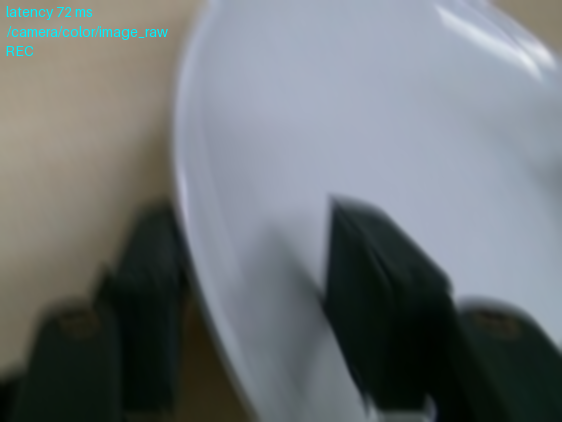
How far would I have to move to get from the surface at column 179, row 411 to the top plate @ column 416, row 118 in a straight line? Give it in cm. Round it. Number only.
13
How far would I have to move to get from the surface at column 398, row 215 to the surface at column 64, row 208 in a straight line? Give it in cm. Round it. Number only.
10
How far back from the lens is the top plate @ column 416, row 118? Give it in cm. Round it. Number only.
19
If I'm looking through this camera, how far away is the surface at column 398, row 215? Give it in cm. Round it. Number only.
16
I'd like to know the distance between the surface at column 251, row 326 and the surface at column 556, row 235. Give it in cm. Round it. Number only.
15
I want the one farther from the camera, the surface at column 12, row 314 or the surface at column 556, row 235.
surface at column 556, row 235
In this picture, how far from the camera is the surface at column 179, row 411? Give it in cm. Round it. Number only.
11
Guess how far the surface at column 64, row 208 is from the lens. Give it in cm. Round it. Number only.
12
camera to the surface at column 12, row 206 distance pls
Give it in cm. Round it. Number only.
11
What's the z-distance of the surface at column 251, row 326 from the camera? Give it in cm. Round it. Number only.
9
